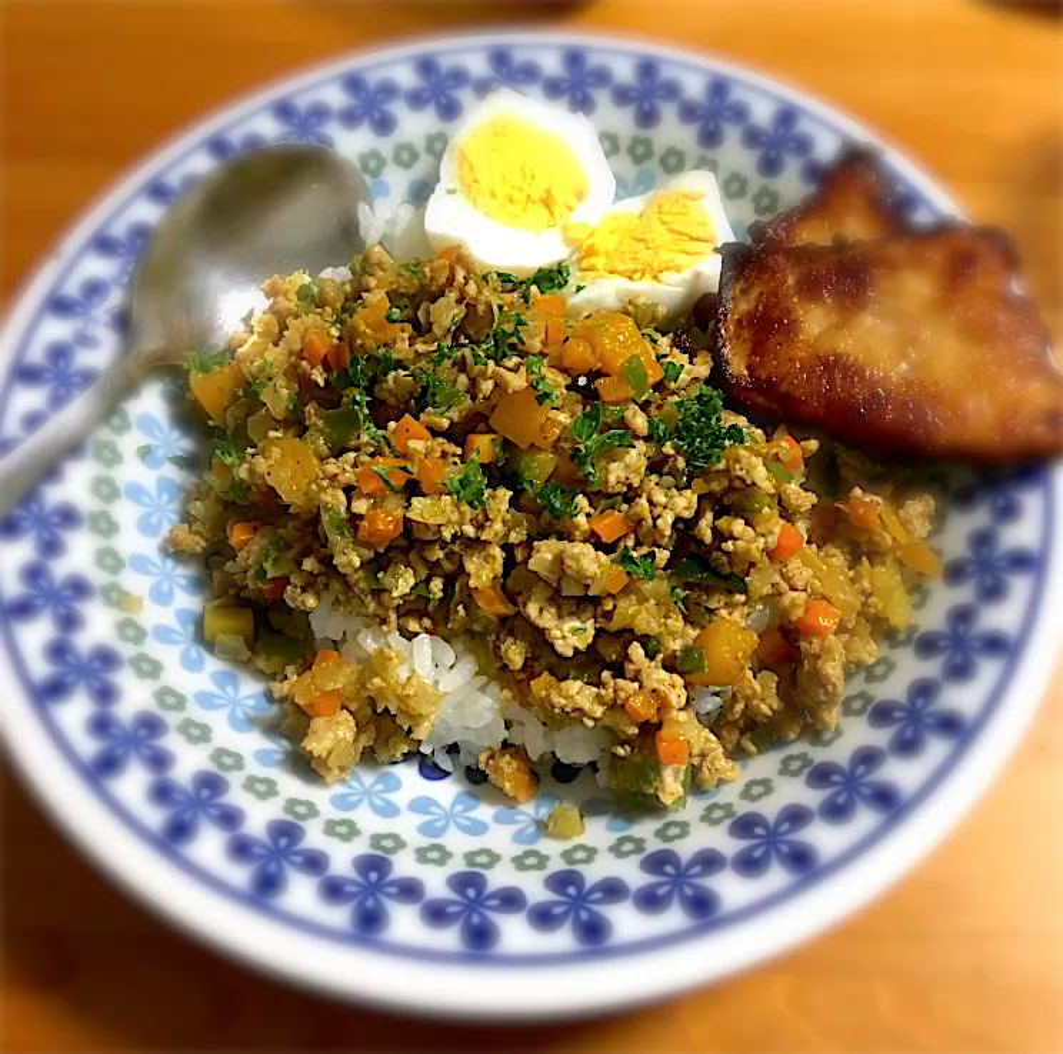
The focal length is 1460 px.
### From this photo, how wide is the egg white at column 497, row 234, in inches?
1.7 in

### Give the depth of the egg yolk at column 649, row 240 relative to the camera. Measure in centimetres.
30.3 cm

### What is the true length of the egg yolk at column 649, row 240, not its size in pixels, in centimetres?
2.9 cm

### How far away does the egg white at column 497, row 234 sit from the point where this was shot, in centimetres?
31.1 cm

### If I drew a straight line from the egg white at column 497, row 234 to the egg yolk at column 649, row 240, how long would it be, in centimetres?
3.3 cm

